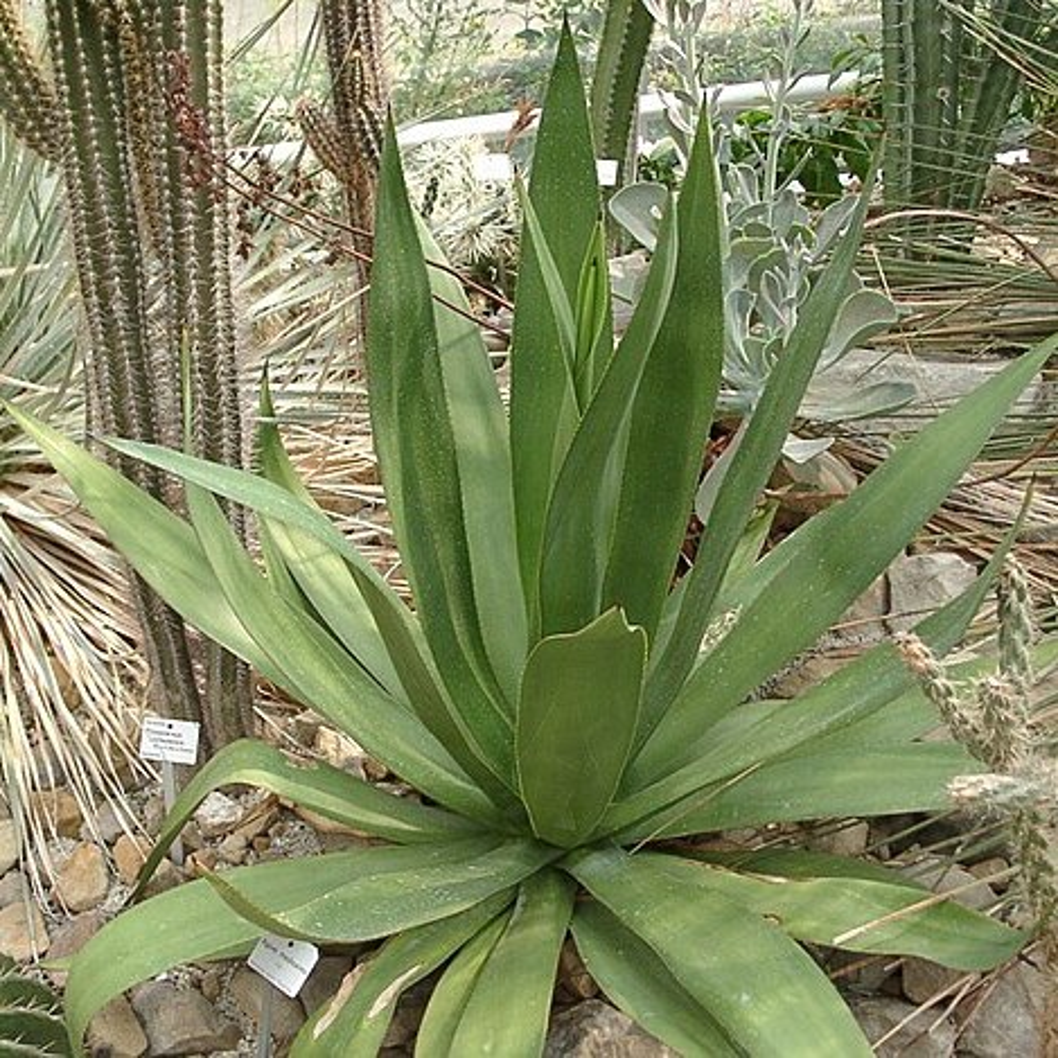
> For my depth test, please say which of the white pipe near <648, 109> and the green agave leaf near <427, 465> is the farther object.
The white pipe.
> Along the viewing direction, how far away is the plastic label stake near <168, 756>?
Approx. 2.71 m.
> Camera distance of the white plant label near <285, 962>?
Approx. 2.35 m.
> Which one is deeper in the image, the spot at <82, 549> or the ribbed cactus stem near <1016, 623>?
The spot at <82, 549>.
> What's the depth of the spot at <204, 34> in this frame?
Approx. 2.48 m.
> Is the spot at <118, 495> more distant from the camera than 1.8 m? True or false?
True.
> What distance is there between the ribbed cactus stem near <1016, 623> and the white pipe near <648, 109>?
Approx. 3.32 m.
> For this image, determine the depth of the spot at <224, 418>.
Approx. 2.64 m.
